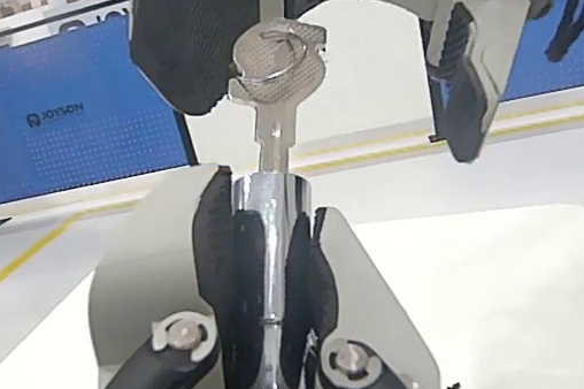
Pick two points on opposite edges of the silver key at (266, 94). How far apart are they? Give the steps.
Real span ≈ 2.1 cm
Endpoints: (228, 90), (305, 98)
Apparent span = √((305 - 228)² + (98 - 90)²) = 77 px
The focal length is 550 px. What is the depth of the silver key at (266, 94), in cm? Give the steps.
Depth = focal length · real span / apparent span = 550 · 2.1 / 77 = 15.0 cm
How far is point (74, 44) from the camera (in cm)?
321.5
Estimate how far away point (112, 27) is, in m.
3.135
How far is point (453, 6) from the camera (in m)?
0.159
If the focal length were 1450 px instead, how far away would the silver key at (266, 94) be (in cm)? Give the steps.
Depth = focal length · real span / apparent span = 1450 · 2.1 / 77 = 39.5 cm
